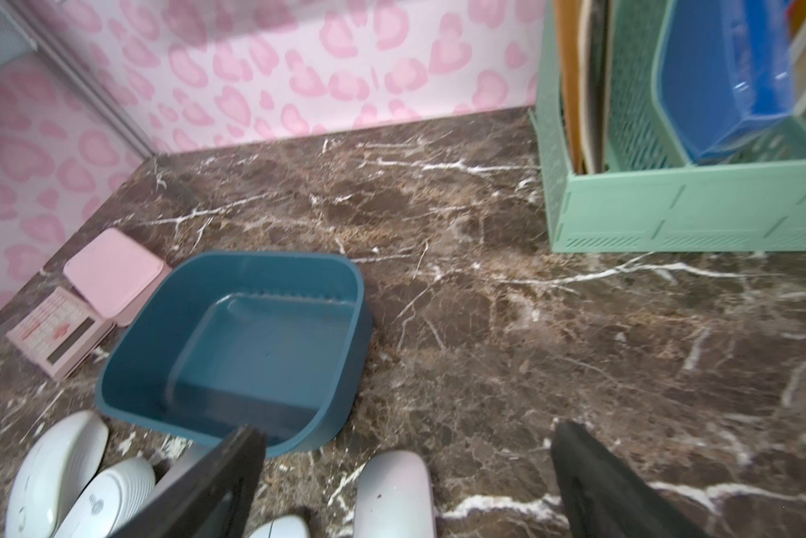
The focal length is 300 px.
The vertical component of the white mouse seen at [393, 490]'s offset from the gripper axis, in the wrist image, is 13.9 centimetres down.
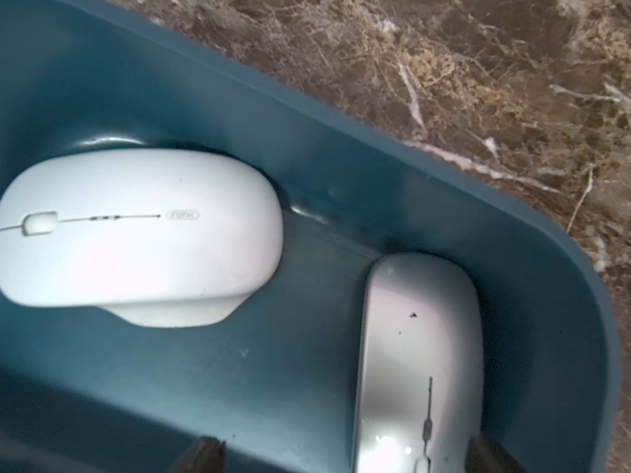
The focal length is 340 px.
The vertical component of the white mouse seen at [142, 233]'s offset from the gripper axis, in the wrist image, is 4.2 centimetres up.
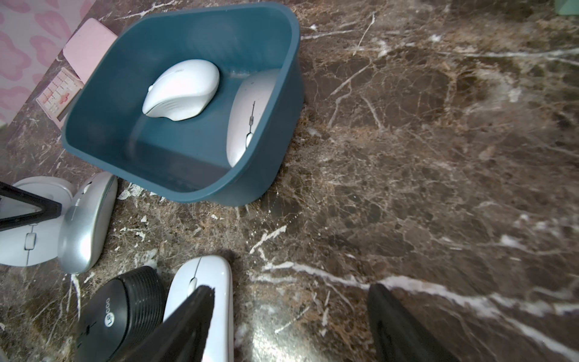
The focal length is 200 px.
The vertical component of the dark blue storage box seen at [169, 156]'s offset from the gripper axis, in the wrist image, is 0.5 centimetres up.
